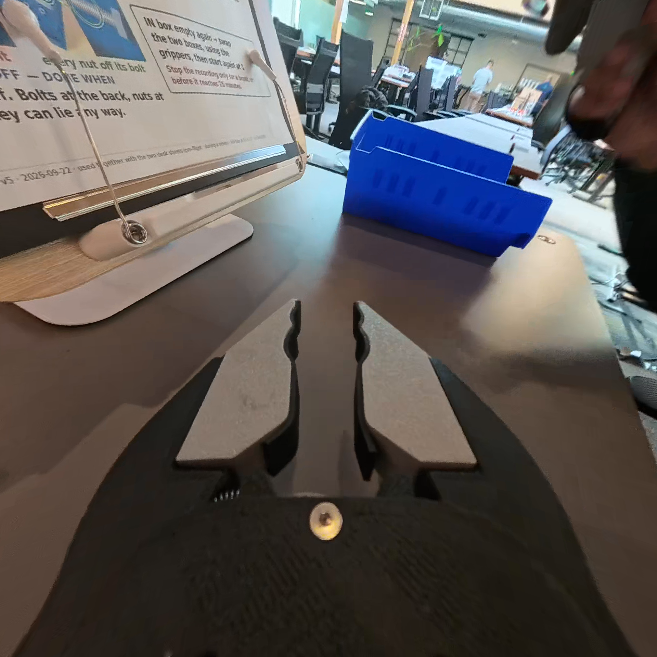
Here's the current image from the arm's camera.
further back: the point at (473,250) or the point at (527,108):
the point at (527,108)
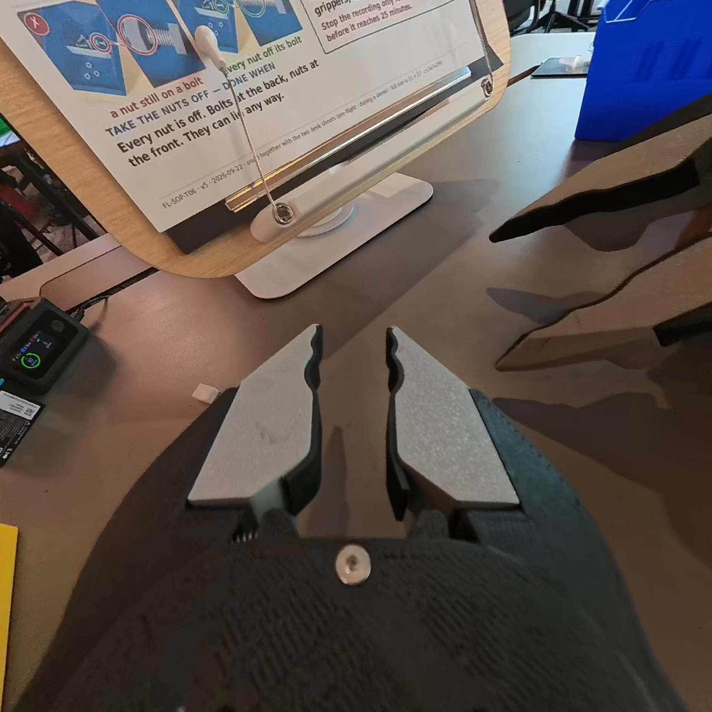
further back: the point at (72,463) or the point at (425,160):
the point at (425,160)
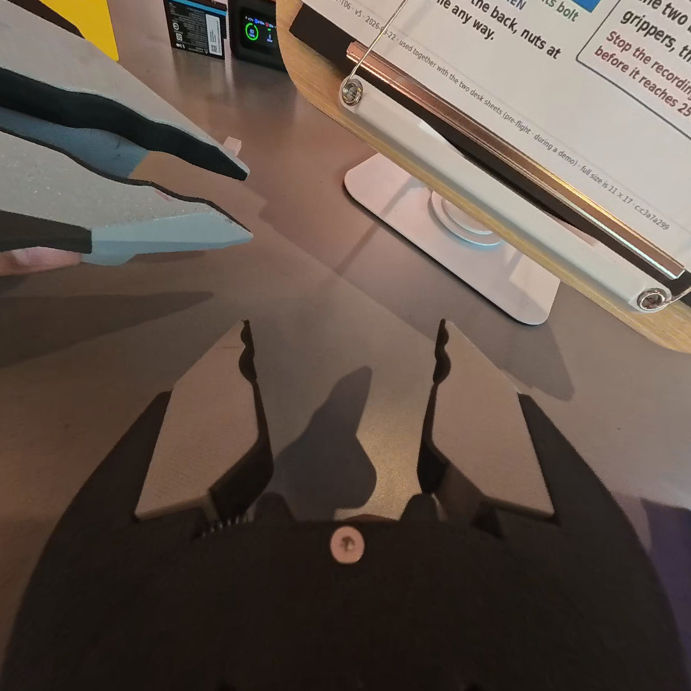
further back: the point at (362,304) or the point at (33,219):
the point at (362,304)
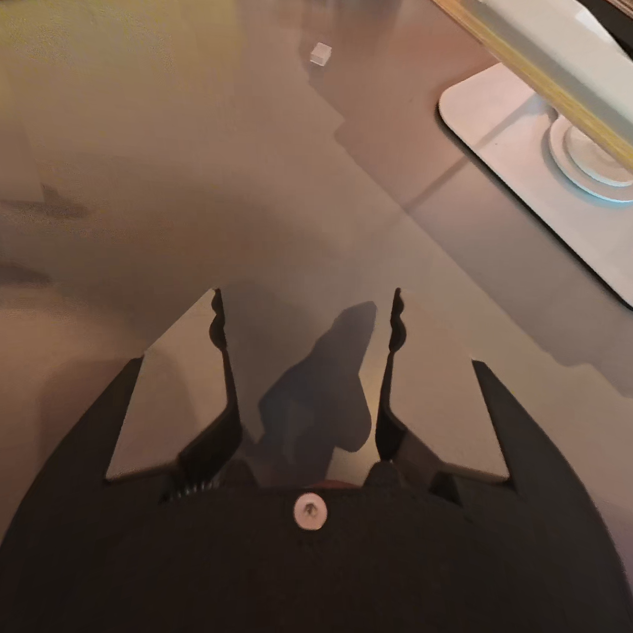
further back: the point at (304,396) or the point at (205,113):
the point at (205,113)
